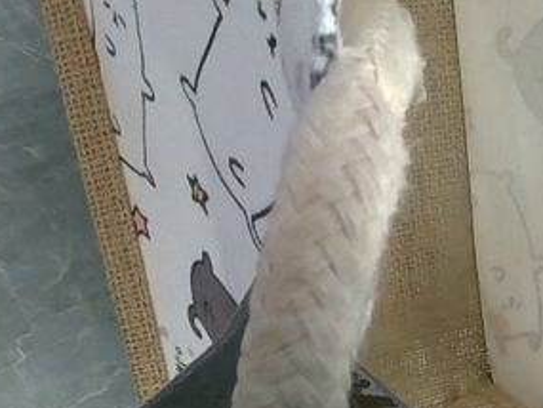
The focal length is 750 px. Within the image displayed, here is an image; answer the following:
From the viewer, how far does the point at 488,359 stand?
0.272m

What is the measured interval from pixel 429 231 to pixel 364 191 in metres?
0.190

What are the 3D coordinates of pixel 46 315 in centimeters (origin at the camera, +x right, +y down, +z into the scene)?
(-7.5, 3.7, 24.9)

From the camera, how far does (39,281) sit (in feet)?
0.803

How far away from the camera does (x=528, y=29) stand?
8.57 inches

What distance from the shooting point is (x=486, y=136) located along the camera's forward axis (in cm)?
24.5

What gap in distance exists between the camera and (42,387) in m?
0.258

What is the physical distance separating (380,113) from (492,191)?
18.6 cm

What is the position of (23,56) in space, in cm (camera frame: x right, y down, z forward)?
(-7.2, -4.3, 21.9)

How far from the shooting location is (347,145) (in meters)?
0.074

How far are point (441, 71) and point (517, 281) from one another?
75mm

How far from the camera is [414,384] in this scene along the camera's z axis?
0.268 meters

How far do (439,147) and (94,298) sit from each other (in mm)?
127

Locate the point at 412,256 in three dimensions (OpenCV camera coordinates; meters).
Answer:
(0.049, 0.018, 0.257)

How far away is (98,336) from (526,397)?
150 mm

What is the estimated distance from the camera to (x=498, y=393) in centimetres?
26.8

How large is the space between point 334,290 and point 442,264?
0.198 metres

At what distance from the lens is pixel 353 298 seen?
7.3 cm
